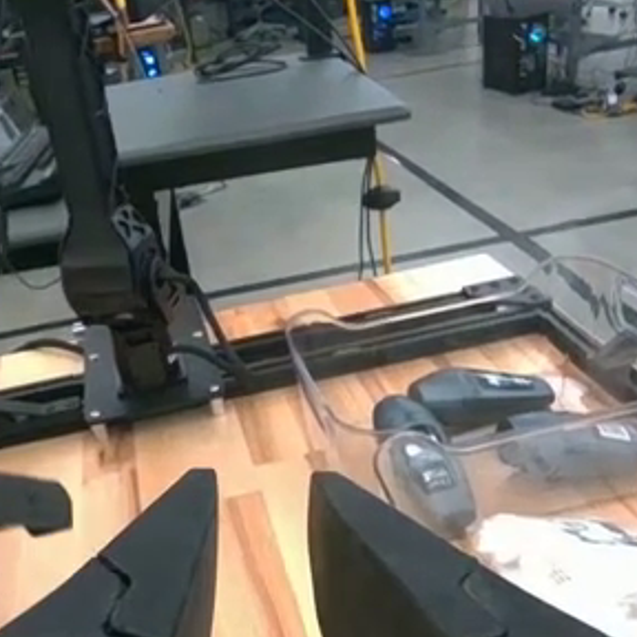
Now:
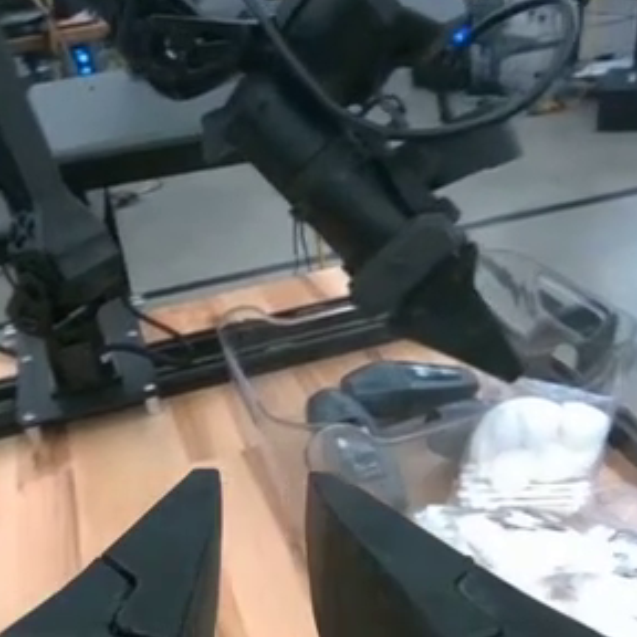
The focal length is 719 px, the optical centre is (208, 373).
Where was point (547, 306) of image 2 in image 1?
[628, 316]
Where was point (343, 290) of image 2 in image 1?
[411, 296]
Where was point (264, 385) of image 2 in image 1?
[331, 390]
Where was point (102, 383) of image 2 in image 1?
[168, 383]
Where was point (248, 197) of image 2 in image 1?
[314, 199]
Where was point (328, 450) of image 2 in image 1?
[397, 457]
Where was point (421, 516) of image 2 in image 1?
[487, 526]
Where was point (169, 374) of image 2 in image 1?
[234, 376]
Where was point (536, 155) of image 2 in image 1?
[613, 159]
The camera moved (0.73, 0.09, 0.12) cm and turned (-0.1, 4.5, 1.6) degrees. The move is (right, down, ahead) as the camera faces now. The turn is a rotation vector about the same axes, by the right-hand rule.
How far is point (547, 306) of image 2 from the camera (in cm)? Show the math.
Match in image 1: (628, 316)
Lens distortion: small
With the camera's turn undone = (628, 316) rotated by (0.1, -4.5, -1.6) degrees = (554, 307)
Disparity in x = 554 − 547 = 7 px, too small to triangulate
Depth ≈ 56.5 cm
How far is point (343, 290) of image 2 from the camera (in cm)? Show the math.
Match in image 1: (411, 296)
Lens distortion: small
With the camera's turn undone = (411, 296) rotated by (0.1, -4.5, -1.6) degrees = (349, 291)
Disparity in x = 349 − 343 = 6 px, too small to triangulate
Depth ≈ 77.8 cm
